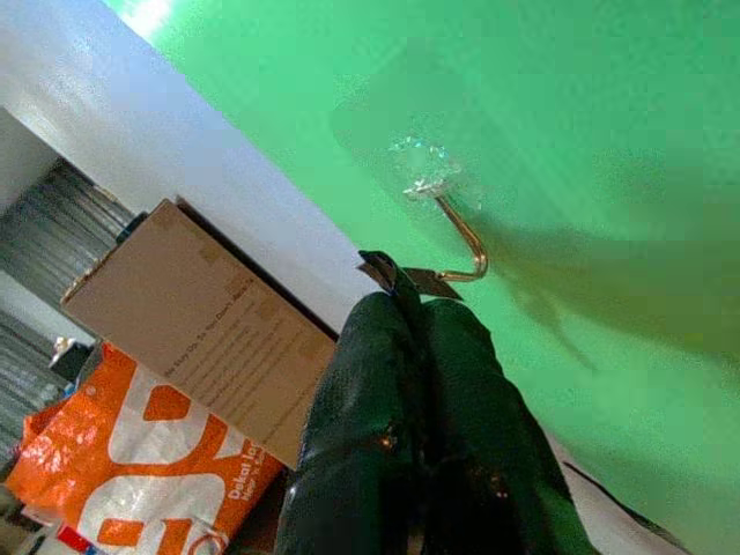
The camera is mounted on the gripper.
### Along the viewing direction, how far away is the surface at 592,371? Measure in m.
0.128 m

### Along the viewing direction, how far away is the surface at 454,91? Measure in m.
0.077 m

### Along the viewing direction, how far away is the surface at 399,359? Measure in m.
0.071 m

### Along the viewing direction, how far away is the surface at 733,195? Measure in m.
0.063 m

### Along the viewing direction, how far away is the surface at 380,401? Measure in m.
0.063 m

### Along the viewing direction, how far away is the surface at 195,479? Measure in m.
0.683 m

